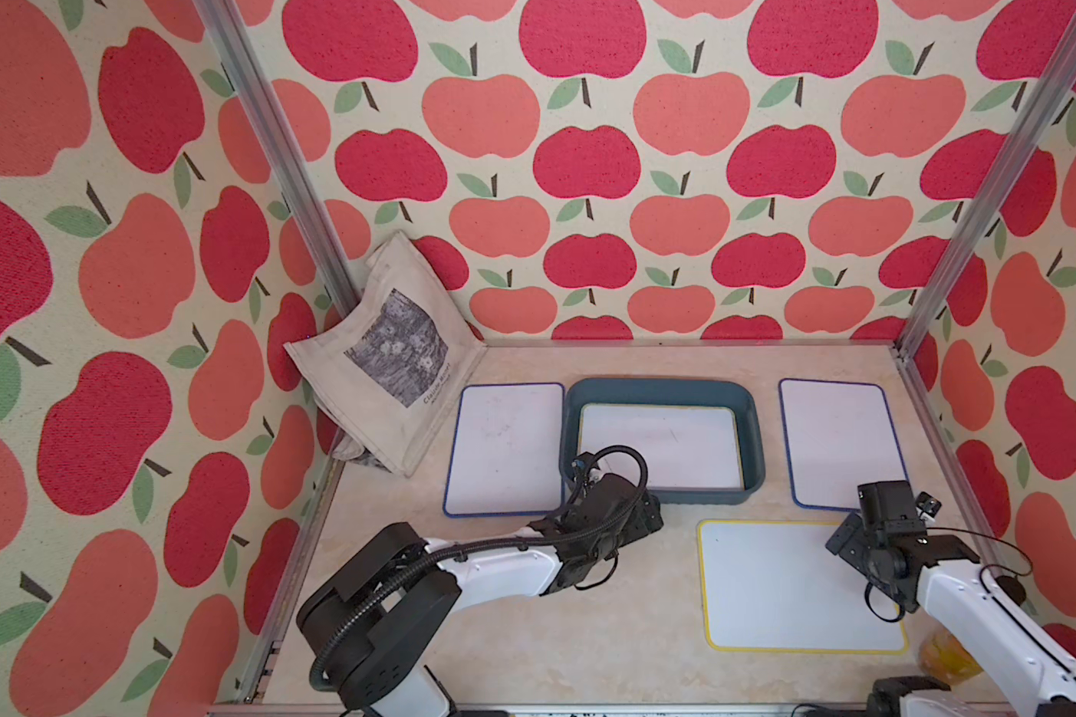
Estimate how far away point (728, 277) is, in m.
1.15
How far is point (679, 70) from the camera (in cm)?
86.8
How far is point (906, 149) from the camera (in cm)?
95.3
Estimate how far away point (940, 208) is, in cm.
103.0
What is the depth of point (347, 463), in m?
1.02
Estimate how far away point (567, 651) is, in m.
0.83
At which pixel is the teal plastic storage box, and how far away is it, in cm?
(682, 392), 106.8 cm
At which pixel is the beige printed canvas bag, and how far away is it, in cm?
(385, 379), 104.1 cm
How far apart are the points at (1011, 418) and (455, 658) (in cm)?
97.9
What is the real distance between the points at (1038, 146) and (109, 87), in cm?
126.3
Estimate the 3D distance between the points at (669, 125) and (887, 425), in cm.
69.0
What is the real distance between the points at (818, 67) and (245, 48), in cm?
84.7
